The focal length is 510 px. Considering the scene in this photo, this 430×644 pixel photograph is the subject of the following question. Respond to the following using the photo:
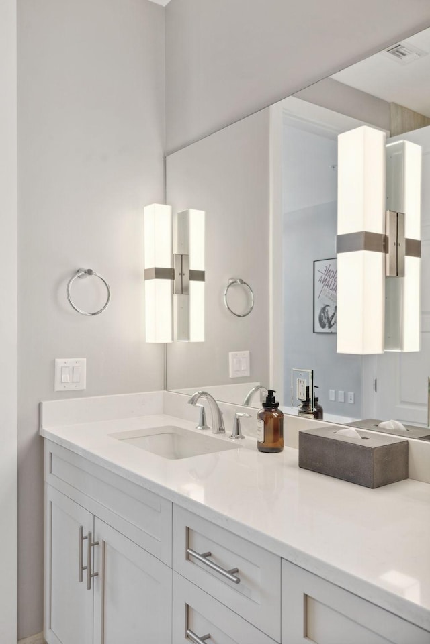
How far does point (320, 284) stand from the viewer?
1.51 meters

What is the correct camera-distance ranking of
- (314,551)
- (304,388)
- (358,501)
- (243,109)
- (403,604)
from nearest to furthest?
(403,604) → (314,551) → (358,501) → (304,388) → (243,109)

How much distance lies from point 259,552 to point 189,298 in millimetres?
1291

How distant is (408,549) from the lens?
2.78 feet

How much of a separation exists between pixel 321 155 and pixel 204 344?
87 cm

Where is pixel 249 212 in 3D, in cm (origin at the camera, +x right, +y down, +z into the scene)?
(12, -39, 180)

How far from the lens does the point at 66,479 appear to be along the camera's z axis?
68.5 inches

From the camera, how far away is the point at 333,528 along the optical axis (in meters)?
0.94

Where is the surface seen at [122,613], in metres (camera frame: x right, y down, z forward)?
(-0.26, 0.82, 1.43)

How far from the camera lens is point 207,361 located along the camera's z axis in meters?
2.04

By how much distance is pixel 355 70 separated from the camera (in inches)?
56.2

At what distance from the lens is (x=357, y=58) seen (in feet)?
4.78

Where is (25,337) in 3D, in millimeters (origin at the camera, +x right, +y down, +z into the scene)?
(-701, 56, 1884)

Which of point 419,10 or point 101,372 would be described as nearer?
point 419,10

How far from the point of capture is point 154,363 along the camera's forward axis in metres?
2.23

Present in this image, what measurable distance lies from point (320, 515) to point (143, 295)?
1392 millimetres

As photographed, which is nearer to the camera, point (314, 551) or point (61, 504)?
point (314, 551)

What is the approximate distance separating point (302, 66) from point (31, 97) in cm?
101

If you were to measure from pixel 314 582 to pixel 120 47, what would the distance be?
2134 mm

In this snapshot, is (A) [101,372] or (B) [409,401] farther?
(A) [101,372]

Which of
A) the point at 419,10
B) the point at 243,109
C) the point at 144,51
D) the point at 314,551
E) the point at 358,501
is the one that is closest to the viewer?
the point at 314,551

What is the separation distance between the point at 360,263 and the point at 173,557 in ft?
2.89

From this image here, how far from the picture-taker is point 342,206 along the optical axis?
4.66 ft
